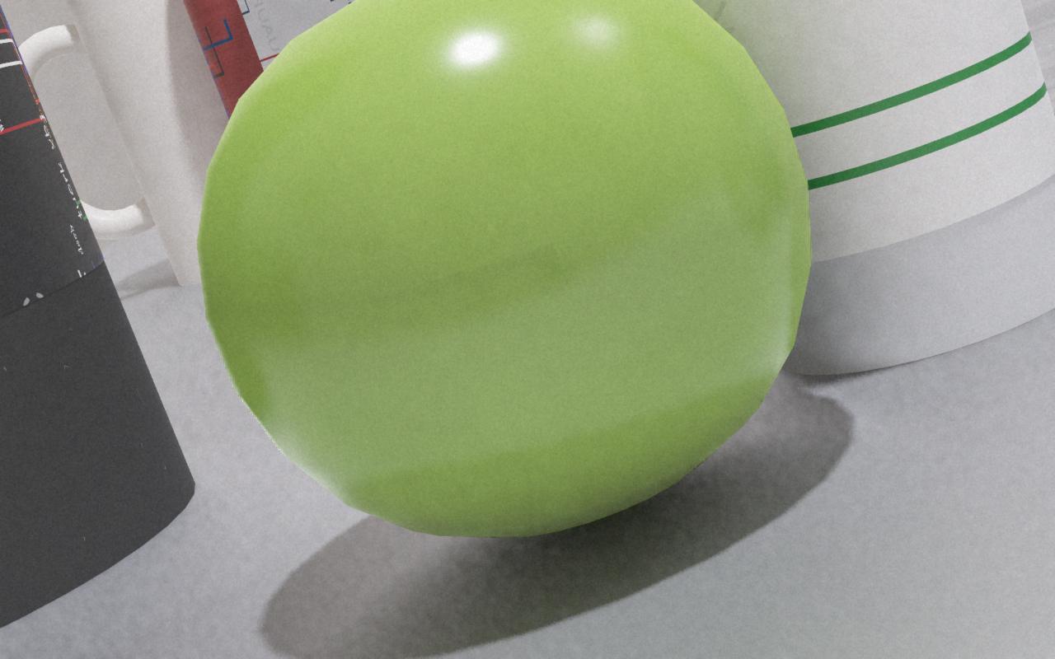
range pixel 487,72 to pixel 302,40 (millimetres) ... 27
pixel 395,23 depth from viewpoint (millimetres) ... 182
Distance (pixel 970,340, pixel 496,179) (millimetres) ... 76
depth of pixel 404,640 (millimetres) ... 187
pixel 404,640 → pixel 818,582 length (millimetres) ... 47
pixel 970,340 farther than pixel 496,179 by (millimetres) ... 47
farther from camera (pixel 818,582 vs pixel 302,40) ... pixel 302,40
